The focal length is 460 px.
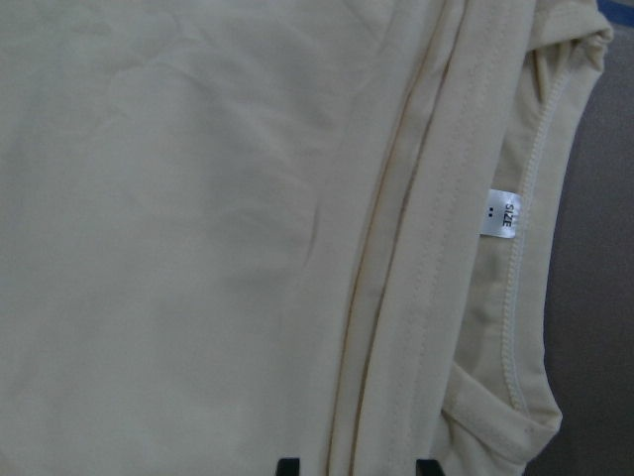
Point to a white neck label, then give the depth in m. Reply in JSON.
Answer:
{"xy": [501, 212], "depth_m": 0.200}

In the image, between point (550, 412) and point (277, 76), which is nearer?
point (550, 412)

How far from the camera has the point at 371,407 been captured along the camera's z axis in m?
0.183

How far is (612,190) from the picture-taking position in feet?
0.641

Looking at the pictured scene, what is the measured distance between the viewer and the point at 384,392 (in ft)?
0.601

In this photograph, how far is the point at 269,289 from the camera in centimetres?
20.1

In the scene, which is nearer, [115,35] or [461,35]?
[461,35]

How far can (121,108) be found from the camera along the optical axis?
21.9cm

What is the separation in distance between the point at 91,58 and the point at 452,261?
197 mm

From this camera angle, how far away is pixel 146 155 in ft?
0.704

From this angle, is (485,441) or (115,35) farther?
(115,35)

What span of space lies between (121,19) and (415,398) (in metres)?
0.223

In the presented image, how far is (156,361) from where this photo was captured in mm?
200

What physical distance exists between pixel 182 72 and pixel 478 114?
0.450 ft

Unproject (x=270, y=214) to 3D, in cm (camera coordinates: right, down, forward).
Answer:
(-2.1, -1.0, 20.5)

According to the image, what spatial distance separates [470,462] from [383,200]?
112 millimetres

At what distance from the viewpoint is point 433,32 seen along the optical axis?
0.207 metres

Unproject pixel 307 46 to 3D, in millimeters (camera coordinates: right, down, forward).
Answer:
(-5, -89, 213)
